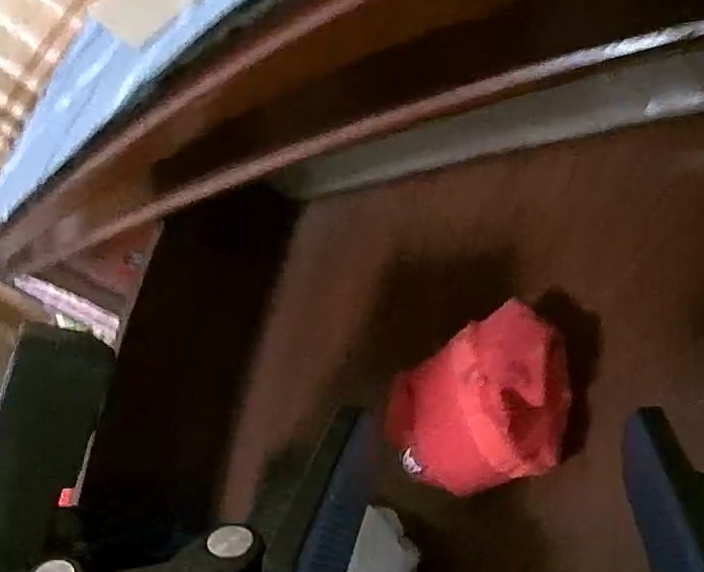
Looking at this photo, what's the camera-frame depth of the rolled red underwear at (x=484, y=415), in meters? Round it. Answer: 0.20 meters.
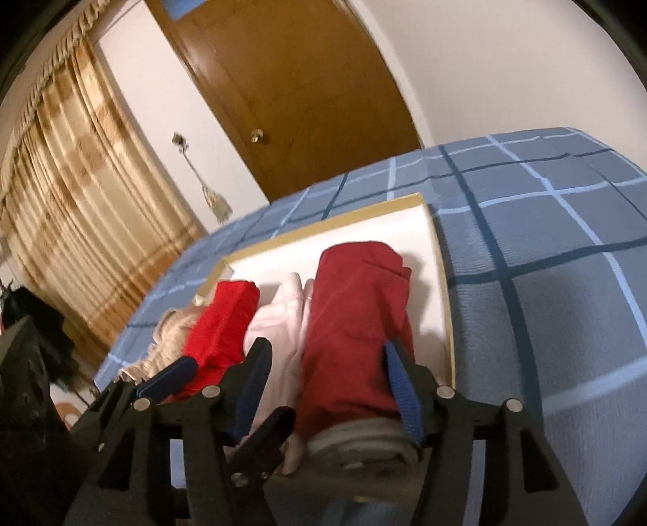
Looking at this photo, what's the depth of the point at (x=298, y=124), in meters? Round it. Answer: 1.09 meters.
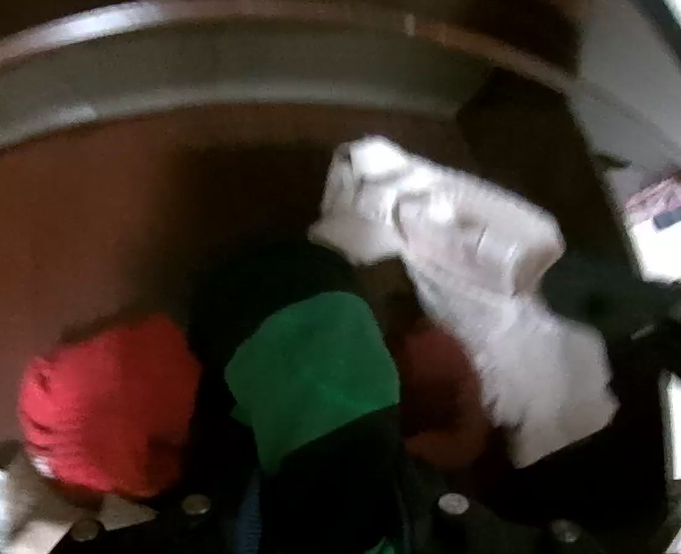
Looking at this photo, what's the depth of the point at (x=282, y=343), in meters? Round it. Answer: 0.10 meters.
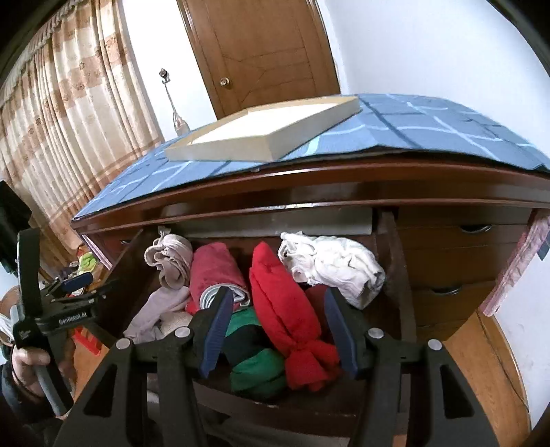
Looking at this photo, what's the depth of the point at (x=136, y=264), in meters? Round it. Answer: 0.31 meters.
